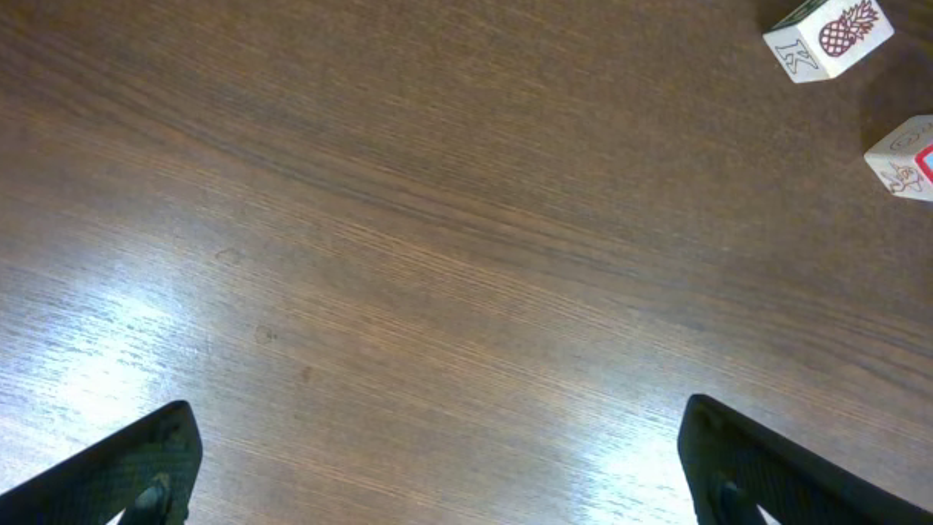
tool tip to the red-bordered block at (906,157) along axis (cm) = 16
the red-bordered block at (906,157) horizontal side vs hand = right
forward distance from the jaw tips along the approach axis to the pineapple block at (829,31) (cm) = 17
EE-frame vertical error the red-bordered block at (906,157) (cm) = up by 1
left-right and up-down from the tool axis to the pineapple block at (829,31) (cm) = right by 17 and up by 6
